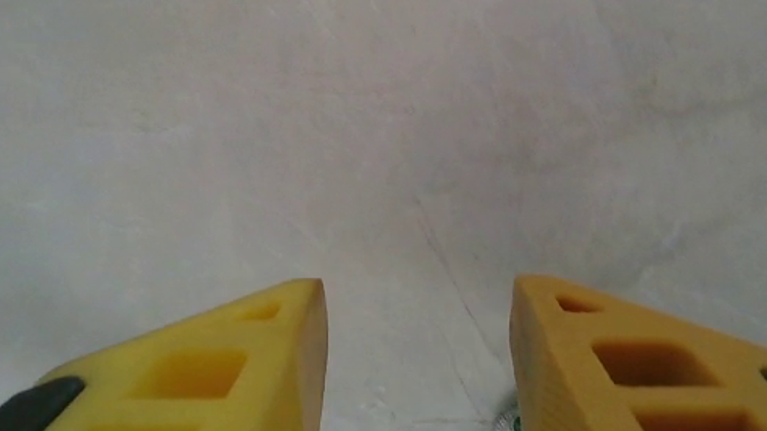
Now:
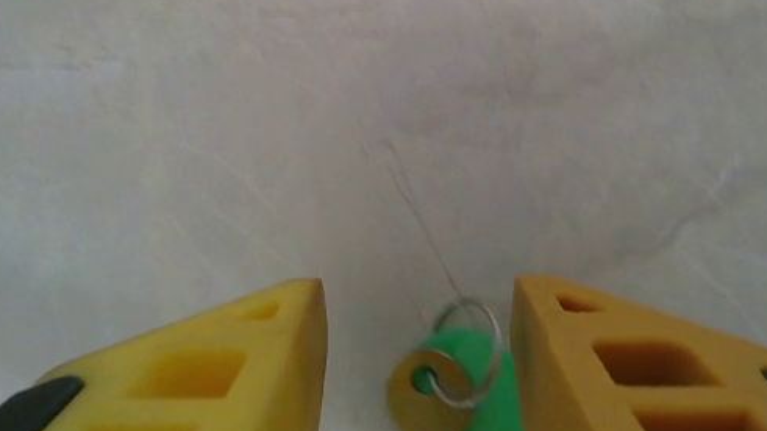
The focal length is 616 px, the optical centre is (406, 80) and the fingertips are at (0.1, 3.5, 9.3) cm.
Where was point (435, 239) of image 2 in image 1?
[456, 280]
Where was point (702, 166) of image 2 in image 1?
[660, 222]
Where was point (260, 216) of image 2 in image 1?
[313, 257]
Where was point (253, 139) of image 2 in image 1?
[306, 195]
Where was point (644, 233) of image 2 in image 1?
[616, 273]
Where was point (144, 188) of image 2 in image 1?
[215, 233]
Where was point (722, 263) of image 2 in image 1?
[673, 296]
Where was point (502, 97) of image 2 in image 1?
[507, 165]
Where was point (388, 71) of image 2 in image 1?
[416, 141]
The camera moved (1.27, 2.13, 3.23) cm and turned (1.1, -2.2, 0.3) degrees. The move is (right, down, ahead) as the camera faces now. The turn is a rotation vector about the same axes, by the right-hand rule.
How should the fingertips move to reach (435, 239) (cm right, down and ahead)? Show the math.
Same point in image 1: (456, 280)
Lens distortion: small
With the camera's turn undone = (456, 280) rotated by (-1.1, 2.2, -0.3) degrees = (481, 294)
Shift in y = 294 - 239 = 55 px
Pixels from centre = 294 - 80 = 214 px
Depth = (focal length · move down - pixels from centre · move ahead) / shift = (616 · 2.13 - 214 · 3.23) / 55 = (1312.08 - 691.22) / 55 = 620.86 / 55 = 11.3 cm
Right of the camera = (x - centre x) · depth / focal length = (435 - 406) · 11.3 / 616 = 0.5 cm
Down from the camera = (y - centre y) · depth / focal length = (239 - 80) · 11.3 / 616 = 2.9 cm
Offset = (right, down, depth) - fingertips = (0.5, 2.9, 11.3) - (0.1, 3.5, 9.3) = (0.4, -0.6, 2.0) cm
Between the fingers? no
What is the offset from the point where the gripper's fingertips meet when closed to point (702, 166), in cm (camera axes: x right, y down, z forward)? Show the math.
Same point in image 1: (660, 222)
Lens distortion: small
With the camera's turn undone = (660, 222) rotated by (-1.1, 2.2, -0.3) degrees = (690, 236)
Shift in y = 236 - 166 = 70 px
Pixels from centre = 236 - 80 = 156 px
Depth = (focal length · move down - pixels from centre · move ahead) / shift = (616 · 2.13 - 156 · 3.23) / 70 = (1312.08 - 503.88) / 70 = 808.2 / 70 = 11.5 cm
Right of the camera = (x - centre x) · depth / focal length = (702 - 406) · 11.5 / 616 = 5.5 cm
Down from the camera = (y - centre y) · depth / focal length = (166 - 80) · 11.5 / 616 = 1.6 cm
Offset = (right, down, depth) - fingertips = (5.5, 1.6, 11.5) - (0.1, 3.5, 9.3) = (5.4, -1.9, 2.2) cm
Between the fingers? no
